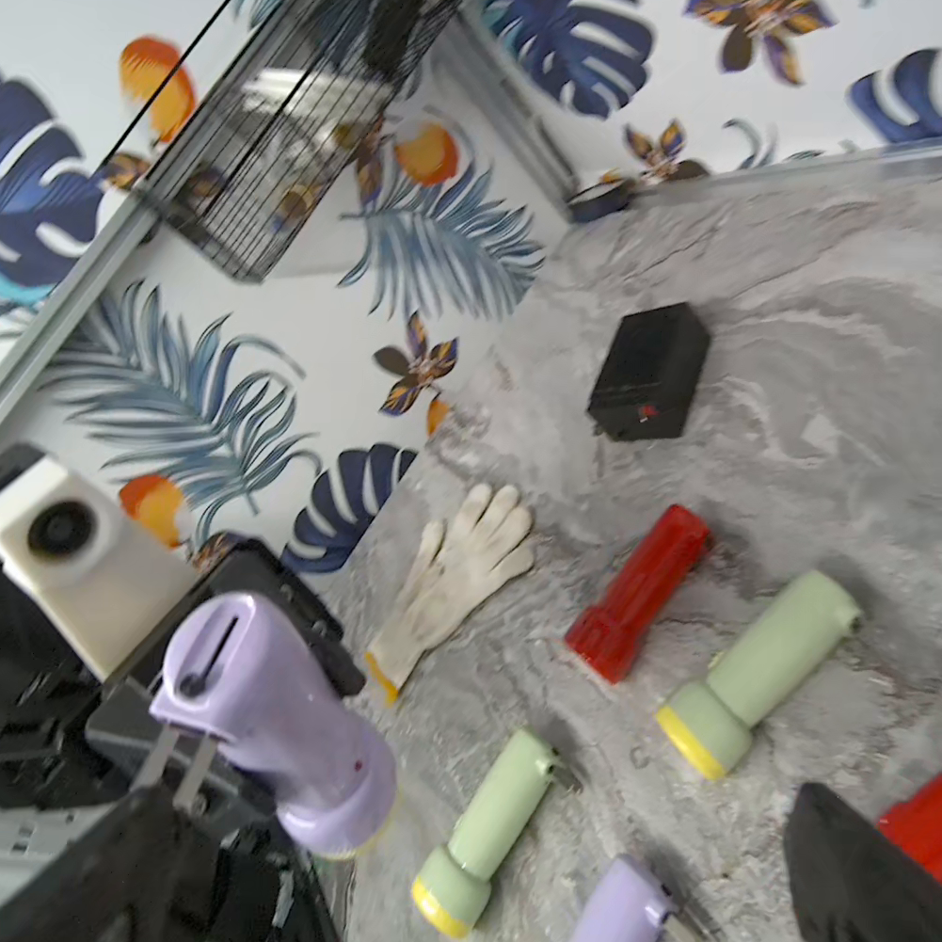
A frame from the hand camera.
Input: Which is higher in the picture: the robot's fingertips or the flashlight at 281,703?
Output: The flashlight at 281,703.
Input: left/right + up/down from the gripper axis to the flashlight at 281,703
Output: Left: 5.8 centimeters, down: 4.9 centimeters.
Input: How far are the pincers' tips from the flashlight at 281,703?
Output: About 10.3 centimeters.
